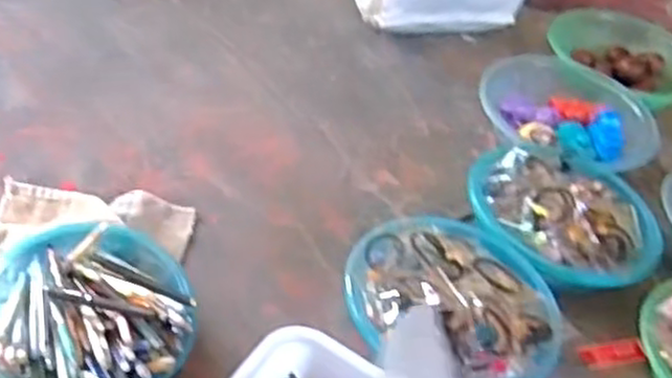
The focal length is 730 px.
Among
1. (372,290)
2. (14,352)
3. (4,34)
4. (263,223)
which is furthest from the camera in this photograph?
(4,34)

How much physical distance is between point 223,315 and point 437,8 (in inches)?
27.98

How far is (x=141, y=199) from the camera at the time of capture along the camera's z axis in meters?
0.91

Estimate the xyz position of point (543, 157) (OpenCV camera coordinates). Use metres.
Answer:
(0.265, -0.044, 1.053)

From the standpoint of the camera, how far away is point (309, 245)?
96.6 cm

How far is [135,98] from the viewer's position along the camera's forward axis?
1.08m

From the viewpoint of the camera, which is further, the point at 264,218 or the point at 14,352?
the point at 264,218

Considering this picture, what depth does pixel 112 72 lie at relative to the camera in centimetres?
111.1

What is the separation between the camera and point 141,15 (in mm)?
1223

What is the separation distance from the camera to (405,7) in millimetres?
1308

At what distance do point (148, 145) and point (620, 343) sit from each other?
638mm

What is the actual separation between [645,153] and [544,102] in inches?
6.06

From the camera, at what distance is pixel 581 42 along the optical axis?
138.5cm

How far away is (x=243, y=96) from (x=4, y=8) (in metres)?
0.45

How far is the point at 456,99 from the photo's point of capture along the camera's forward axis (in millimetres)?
1253

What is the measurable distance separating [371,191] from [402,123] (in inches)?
6.27

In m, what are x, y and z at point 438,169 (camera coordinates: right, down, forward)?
(0.141, -0.031, 1.131)

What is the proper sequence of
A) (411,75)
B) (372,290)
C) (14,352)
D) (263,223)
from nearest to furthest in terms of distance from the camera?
1. (14,352)
2. (372,290)
3. (263,223)
4. (411,75)

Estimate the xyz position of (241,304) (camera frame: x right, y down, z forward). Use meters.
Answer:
(-0.117, 0.139, 0.888)

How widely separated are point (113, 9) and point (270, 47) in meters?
0.28

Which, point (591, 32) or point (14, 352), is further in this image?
point (591, 32)

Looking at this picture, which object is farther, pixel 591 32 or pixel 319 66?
pixel 591 32

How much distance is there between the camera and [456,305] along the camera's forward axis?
825 millimetres
